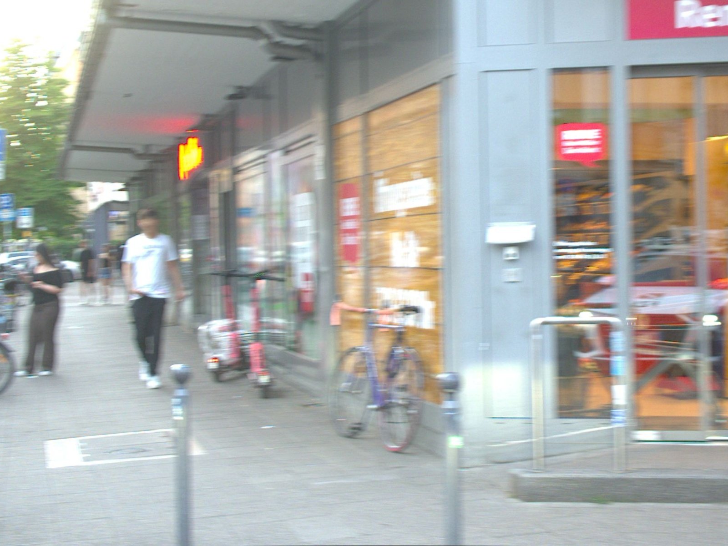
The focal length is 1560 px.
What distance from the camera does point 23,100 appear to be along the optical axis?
78.1 metres

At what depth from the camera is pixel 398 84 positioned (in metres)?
11.6

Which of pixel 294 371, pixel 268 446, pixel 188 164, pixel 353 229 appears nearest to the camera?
pixel 268 446

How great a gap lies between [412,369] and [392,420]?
1.28 ft

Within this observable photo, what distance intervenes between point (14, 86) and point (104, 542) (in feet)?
242

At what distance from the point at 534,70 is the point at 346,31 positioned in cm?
430

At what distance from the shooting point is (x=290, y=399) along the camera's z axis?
1444cm

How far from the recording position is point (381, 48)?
482 inches

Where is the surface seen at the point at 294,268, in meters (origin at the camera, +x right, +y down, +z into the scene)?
(-0.73, -0.05, 16.41)

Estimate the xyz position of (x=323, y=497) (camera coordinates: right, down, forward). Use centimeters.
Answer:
(-23, 127, 893)

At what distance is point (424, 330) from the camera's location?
10.9 metres

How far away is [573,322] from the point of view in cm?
852

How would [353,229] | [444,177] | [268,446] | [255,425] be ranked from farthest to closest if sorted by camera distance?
[353,229] > [255,425] > [268,446] > [444,177]

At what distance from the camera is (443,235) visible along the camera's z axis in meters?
10.5

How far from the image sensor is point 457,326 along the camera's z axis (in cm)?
1008

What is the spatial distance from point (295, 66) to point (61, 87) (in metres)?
64.1

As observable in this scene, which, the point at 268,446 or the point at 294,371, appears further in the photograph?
the point at 294,371

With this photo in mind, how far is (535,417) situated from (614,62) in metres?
2.21

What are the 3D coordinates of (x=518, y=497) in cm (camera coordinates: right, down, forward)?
(85, 124, 863)

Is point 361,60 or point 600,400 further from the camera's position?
point 361,60

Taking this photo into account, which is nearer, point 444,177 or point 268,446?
point 444,177

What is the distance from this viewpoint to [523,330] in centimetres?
963

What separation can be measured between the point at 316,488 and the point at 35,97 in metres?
71.1
